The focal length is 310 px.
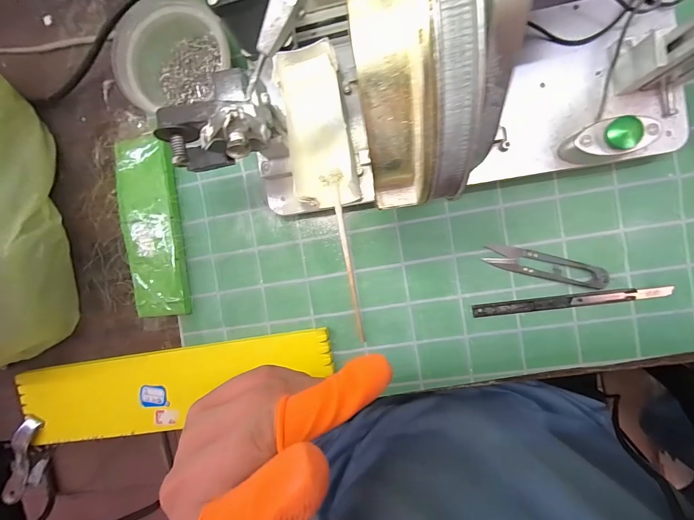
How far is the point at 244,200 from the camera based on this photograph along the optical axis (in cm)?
31.9

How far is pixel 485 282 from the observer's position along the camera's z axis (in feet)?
0.966

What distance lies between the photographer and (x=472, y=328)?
0.295 m

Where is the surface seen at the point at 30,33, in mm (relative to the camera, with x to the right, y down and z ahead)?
(-336, -240, 334)

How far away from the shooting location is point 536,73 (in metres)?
0.262

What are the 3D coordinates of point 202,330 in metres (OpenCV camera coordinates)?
(-0.151, 0.075, 0.329)

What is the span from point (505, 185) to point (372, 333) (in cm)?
18.5

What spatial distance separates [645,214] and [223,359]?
1.361 feet

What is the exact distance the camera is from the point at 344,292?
30.9 cm

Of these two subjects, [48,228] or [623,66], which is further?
[48,228]

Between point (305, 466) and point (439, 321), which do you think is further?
point (439, 321)

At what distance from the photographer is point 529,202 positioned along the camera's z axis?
28.5cm

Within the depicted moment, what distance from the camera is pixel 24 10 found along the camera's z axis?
1.088 feet

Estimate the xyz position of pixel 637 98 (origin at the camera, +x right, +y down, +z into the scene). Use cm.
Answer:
(22.9, -12.7, 24.8)

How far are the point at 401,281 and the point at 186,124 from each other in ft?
0.696

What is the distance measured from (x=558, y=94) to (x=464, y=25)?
0.738 ft

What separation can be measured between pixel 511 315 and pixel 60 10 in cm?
54.8

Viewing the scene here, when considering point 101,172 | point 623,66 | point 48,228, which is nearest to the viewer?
point 623,66

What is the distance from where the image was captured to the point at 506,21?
9.6cm

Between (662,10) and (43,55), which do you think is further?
(43,55)

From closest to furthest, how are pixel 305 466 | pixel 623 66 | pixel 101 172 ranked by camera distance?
pixel 305 466, pixel 623 66, pixel 101 172

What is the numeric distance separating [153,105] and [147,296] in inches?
7.18

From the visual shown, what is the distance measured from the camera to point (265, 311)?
320 millimetres
